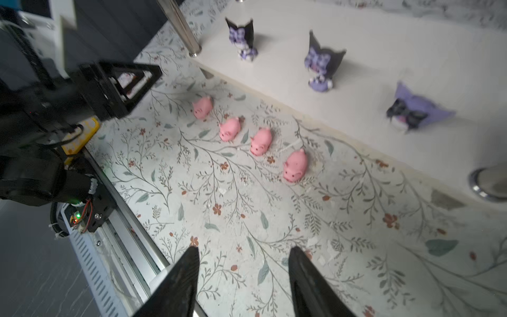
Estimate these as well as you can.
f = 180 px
Along the approach direction, how far must the gripper still advance to reach the small pink plastic pig at (296, 164)? Measure in mm. Answer: 171 mm
How far in front of the end effector tip, along its axis, is the pink pig figurine at (229, 129)? Measure in mm. Answer: 254 mm
Is the arm lined up on the small pink plastic pig at (296, 164), give or take 43 mm? Answer: no
Looking at the image, how far left or right of the fingertips is the pink pig figurine at (229, 129)? Measure in mm. Answer: left by 23 mm
